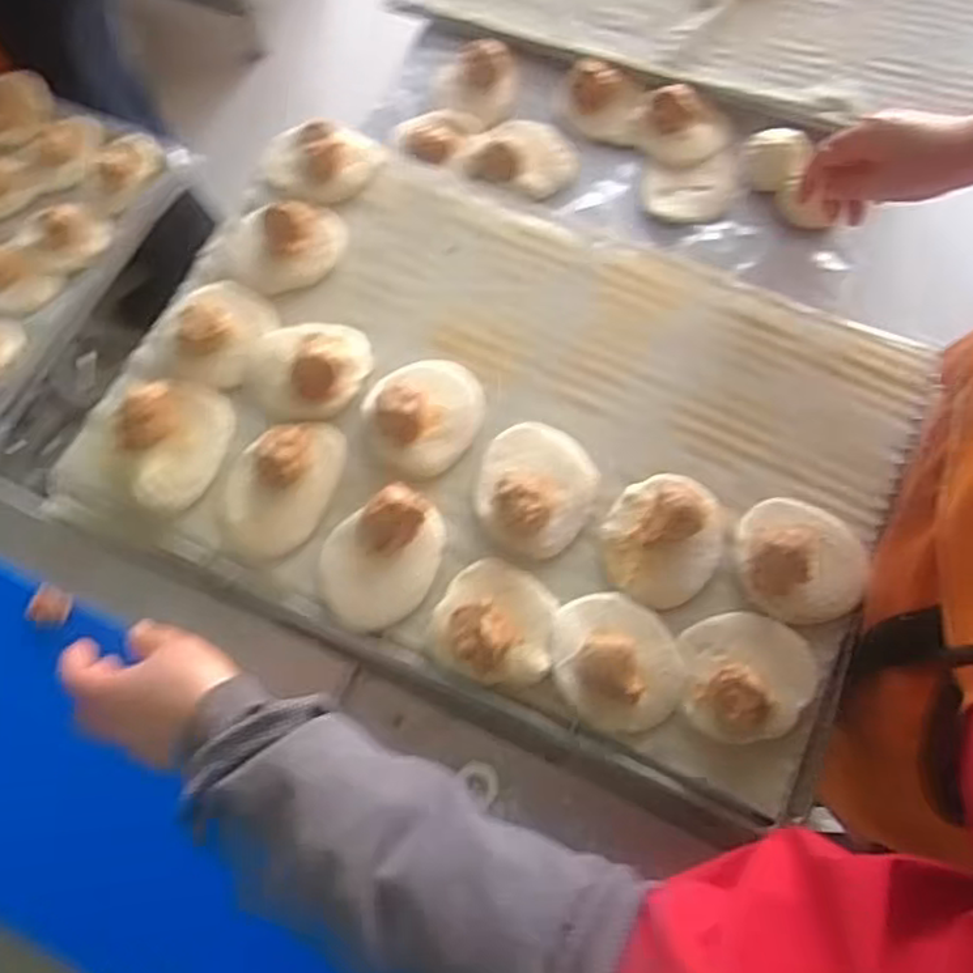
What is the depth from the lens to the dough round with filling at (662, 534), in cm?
63.7
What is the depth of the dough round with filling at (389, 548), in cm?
63.2
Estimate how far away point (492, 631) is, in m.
0.60
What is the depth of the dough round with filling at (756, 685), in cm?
59.6
